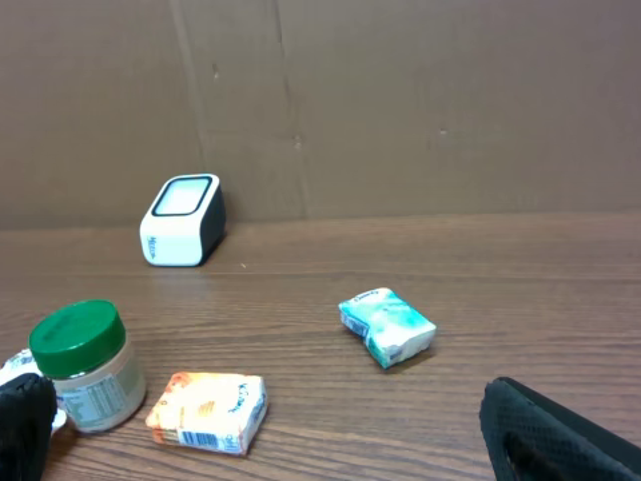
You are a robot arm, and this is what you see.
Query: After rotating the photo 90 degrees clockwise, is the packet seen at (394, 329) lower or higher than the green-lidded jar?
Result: Lower.
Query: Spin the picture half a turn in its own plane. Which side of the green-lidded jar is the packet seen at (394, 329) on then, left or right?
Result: Left.
